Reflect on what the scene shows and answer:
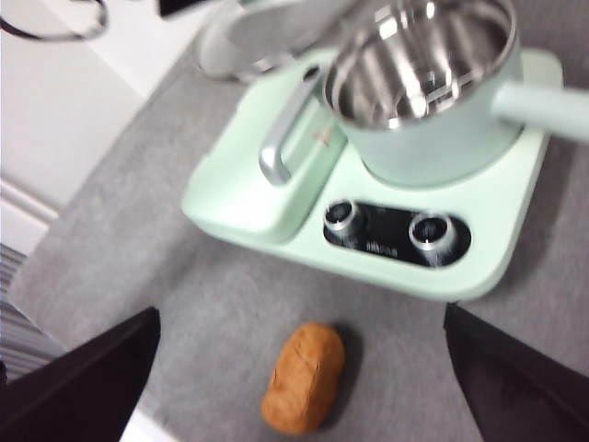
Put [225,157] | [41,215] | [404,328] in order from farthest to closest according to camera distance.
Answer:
[41,215] > [225,157] > [404,328]

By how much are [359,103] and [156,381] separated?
0.372 metres

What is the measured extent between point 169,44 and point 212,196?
94.2 centimetres

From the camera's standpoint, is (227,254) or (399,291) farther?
(227,254)

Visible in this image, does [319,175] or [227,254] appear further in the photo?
[227,254]

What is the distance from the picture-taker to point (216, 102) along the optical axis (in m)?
0.756

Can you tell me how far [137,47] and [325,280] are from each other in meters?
1.190

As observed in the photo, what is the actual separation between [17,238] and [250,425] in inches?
52.26

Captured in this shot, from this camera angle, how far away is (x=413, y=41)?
36.5cm

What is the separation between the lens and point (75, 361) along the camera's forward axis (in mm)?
90

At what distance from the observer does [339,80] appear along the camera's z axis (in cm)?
36.9

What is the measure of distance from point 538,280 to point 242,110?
37.8 cm

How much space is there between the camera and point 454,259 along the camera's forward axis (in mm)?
314

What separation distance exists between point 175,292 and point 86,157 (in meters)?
1.162

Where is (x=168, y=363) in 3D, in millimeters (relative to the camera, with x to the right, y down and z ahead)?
(-152, 164, 477)

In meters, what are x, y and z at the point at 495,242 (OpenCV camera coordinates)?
(0.143, 0.017, 0.307)

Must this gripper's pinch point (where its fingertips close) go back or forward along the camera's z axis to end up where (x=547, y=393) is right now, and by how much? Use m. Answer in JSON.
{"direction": "back", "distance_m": 0.045}

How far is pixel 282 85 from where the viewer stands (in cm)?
50.5

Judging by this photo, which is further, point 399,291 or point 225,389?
point 225,389

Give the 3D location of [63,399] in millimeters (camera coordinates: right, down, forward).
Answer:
(-46, 35, 81)

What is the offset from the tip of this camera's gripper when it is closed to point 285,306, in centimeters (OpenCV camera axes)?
(-1.8, 6.2, 31.5)

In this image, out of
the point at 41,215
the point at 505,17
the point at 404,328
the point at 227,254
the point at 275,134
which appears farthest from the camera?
the point at 41,215

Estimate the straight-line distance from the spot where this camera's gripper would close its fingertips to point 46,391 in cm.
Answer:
6.7

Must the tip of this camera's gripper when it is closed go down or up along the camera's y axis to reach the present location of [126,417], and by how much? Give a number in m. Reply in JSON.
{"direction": "down", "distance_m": 0.020}

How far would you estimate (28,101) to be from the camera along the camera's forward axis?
1.315 m

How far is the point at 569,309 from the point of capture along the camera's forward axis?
309mm

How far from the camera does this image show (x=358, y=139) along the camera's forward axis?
0.344 m
